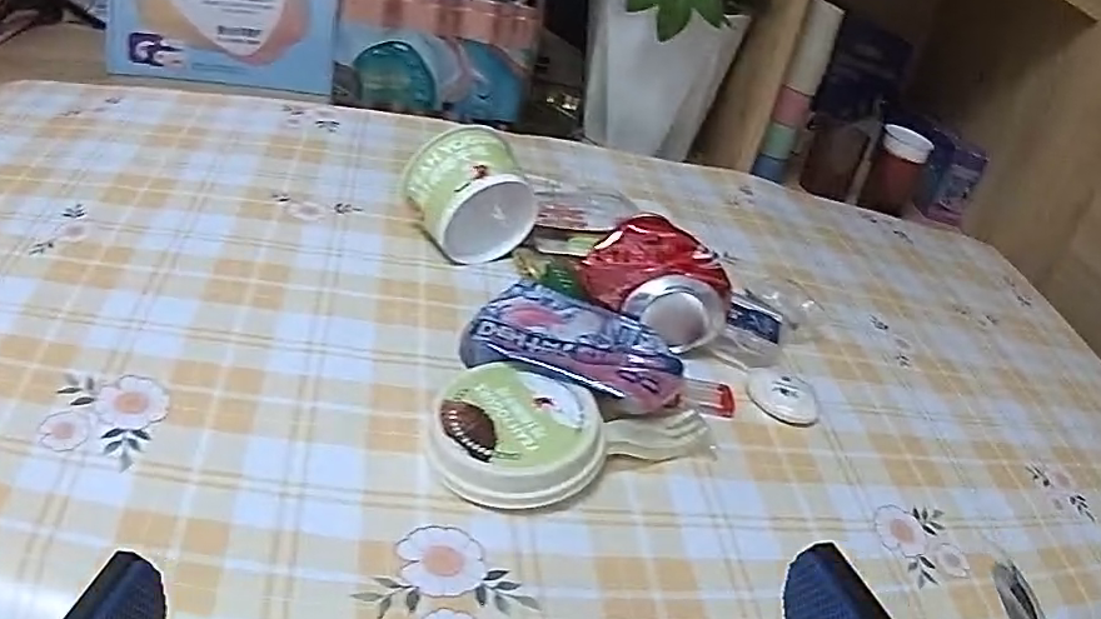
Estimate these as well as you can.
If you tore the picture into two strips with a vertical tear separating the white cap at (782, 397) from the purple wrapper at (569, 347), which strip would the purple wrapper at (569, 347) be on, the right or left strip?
Left.
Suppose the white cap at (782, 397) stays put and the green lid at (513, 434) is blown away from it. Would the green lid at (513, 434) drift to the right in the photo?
No.
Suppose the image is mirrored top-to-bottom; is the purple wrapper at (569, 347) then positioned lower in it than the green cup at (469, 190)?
No.
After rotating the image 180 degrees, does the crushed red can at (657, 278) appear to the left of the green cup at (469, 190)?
Yes.
